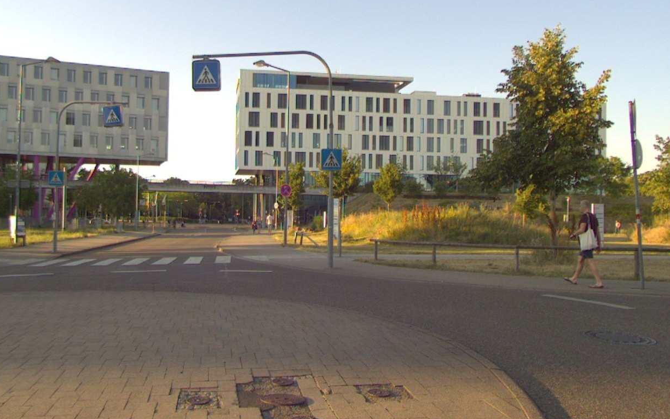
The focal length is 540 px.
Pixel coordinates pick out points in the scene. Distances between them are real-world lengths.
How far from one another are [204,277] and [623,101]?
31.4ft

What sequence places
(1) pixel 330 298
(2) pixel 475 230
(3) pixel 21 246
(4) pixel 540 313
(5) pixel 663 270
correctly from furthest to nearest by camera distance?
(2) pixel 475 230
(3) pixel 21 246
(5) pixel 663 270
(1) pixel 330 298
(4) pixel 540 313

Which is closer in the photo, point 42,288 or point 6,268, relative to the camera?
point 42,288

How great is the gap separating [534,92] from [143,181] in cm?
5963

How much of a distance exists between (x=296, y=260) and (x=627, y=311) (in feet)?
30.8

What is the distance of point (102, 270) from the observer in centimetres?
1348

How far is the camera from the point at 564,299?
9.70 meters

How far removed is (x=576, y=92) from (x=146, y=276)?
1266 cm

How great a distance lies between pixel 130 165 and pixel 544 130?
195 feet

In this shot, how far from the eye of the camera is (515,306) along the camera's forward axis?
8.78 m

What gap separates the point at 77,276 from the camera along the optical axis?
1177 centimetres

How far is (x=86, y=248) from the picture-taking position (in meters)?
22.9

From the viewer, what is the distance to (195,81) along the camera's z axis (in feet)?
50.2

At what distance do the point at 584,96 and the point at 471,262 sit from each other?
5.45 metres

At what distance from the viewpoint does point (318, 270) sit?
44.4 ft

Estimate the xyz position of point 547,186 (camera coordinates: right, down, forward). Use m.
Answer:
(6.13, -0.65, 16.63)

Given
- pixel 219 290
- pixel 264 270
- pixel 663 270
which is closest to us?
pixel 219 290

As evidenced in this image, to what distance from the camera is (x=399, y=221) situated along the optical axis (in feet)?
95.8

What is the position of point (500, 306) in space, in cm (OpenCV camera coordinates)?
(253, 145, 880)

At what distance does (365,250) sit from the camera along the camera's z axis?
21280mm

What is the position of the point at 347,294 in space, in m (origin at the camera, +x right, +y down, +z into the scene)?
(0.20, 1.48, 9.86)

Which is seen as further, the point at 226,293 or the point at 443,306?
the point at 226,293

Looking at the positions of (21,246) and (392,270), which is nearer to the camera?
(392,270)
